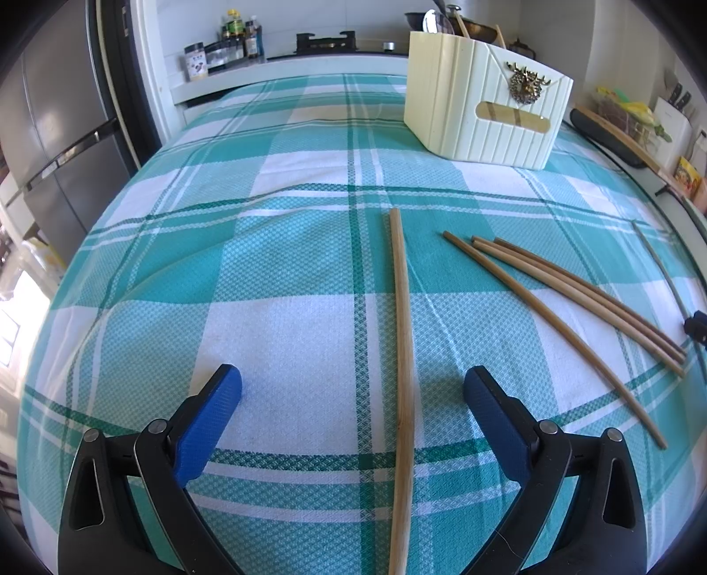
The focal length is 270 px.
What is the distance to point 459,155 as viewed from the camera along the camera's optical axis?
0.227m

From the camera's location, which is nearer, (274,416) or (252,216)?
(274,416)

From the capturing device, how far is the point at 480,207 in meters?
0.186

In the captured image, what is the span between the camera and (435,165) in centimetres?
22.1

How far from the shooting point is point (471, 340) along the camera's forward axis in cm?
12.3

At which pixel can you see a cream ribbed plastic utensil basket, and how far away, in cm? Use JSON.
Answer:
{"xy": [484, 120], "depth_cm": 19.4}

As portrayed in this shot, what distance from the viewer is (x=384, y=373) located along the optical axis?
114 millimetres

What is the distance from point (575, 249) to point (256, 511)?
26.5 cm

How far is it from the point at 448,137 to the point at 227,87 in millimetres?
603

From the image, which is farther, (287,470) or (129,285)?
(129,285)

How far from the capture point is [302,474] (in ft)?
0.291

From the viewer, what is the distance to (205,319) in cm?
13.0

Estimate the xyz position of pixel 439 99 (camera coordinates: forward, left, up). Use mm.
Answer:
(194, -80, 176)

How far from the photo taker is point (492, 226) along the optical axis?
173mm

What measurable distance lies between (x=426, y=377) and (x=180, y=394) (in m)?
0.115

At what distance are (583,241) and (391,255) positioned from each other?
0.183 meters

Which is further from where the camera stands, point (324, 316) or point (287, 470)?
point (324, 316)

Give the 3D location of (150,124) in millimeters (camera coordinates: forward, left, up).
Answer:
(457, 519, 434)
